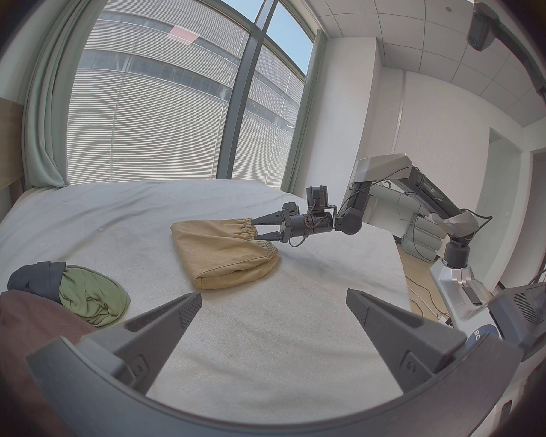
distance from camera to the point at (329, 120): 1812 mm
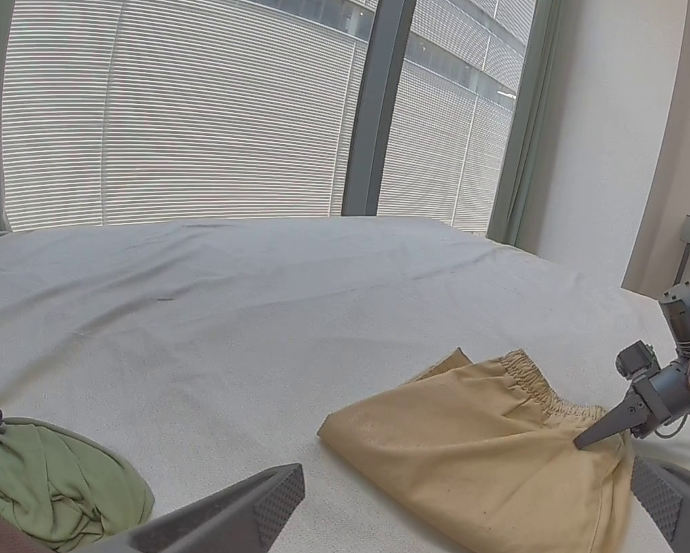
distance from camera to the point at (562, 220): 1818 mm
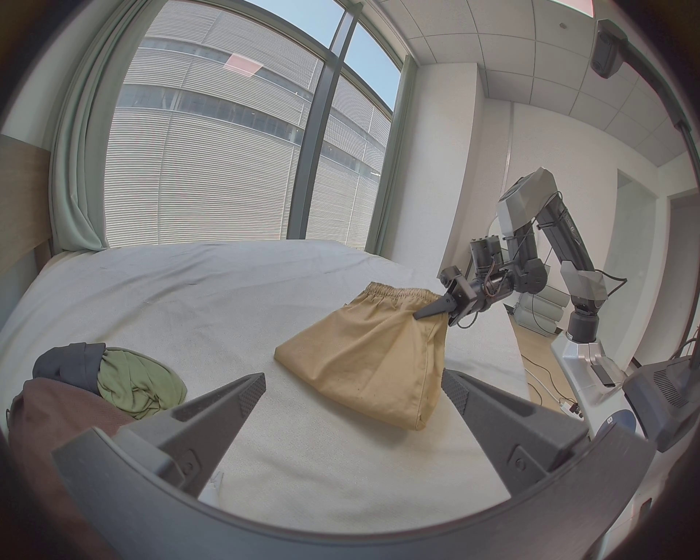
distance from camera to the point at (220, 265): 625 mm
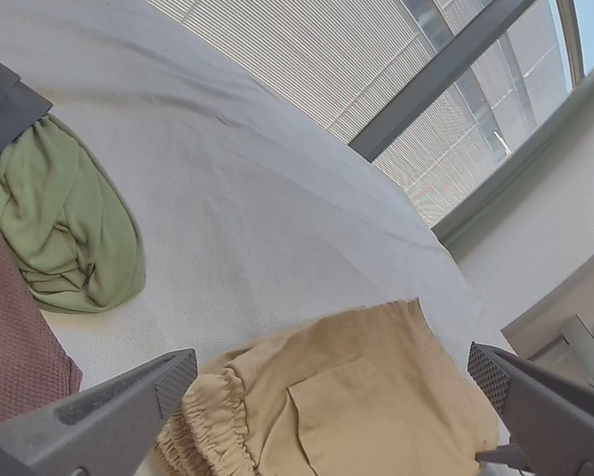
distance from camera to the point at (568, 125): 1445 mm
